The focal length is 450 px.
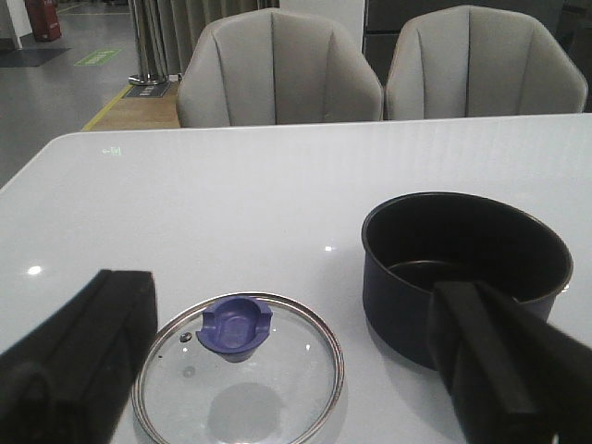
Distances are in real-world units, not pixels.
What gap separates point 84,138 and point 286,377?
640 millimetres

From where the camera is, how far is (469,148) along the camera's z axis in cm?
78.9

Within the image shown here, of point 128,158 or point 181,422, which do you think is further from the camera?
point 128,158

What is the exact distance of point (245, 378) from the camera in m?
0.380

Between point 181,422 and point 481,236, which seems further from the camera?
point 481,236

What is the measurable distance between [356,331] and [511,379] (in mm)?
361

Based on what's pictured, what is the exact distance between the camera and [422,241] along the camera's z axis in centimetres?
49.1

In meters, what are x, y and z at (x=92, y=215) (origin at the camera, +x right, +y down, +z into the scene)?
(-0.274, 0.019, 0.611)

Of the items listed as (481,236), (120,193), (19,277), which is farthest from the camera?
(120,193)

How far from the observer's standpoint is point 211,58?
1078 mm

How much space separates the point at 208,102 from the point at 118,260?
626 millimetres

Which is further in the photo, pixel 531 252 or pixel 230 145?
pixel 230 145

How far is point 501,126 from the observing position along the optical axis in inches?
34.56

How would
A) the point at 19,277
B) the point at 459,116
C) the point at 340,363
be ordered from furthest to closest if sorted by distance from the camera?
the point at 459,116, the point at 19,277, the point at 340,363

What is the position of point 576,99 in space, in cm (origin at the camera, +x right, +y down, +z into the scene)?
(66.1, -24.1, 108.0)

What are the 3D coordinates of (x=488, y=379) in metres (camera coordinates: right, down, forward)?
(0.032, 0.029, 0.076)

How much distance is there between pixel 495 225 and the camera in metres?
0.448

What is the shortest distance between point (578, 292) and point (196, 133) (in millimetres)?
657

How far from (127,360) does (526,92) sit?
1.261m

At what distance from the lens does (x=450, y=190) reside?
25.96 inches

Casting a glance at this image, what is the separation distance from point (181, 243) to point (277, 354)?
212 millimetres

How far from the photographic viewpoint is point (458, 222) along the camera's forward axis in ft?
1.543

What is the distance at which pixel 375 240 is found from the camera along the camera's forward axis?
45.3 centimetres
